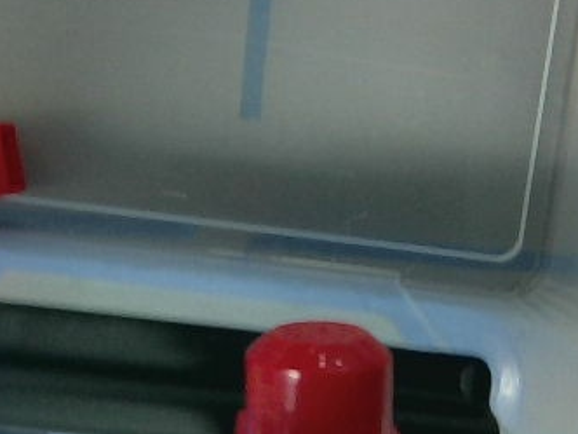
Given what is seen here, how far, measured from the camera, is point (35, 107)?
36.8 cm

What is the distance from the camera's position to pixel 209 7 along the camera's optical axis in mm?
371

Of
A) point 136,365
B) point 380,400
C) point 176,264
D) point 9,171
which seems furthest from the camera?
point 176,264

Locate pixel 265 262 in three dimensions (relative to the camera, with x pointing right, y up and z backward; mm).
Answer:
(-11, -22, -385)

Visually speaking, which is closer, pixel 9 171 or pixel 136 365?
pixel 136 365

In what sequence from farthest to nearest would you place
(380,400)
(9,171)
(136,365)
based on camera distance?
(9,171)
(136,365)
(380,400)

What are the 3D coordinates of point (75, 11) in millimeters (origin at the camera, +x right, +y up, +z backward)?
(-98, 94, -366)

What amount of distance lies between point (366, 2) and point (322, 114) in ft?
0.183

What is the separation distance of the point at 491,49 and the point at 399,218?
9.1cm

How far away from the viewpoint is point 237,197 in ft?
1.248

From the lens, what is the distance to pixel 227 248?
0.382 m

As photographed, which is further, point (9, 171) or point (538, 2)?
point (538, 2)

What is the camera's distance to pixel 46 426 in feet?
0.697

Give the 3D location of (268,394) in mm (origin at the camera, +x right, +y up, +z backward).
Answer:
(-4, -34, -154)

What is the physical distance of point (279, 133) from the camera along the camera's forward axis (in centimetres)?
38.0

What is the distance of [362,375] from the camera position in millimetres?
152

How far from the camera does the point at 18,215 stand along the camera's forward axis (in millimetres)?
371

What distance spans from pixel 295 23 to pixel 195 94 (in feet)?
0.187

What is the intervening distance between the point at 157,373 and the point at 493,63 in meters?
0.244

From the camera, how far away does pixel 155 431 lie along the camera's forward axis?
0.702 feet

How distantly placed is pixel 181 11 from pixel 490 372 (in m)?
0.225

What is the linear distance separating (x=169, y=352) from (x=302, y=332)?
6.8 centimetres

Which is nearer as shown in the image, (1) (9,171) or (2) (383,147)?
(1) (9,171)
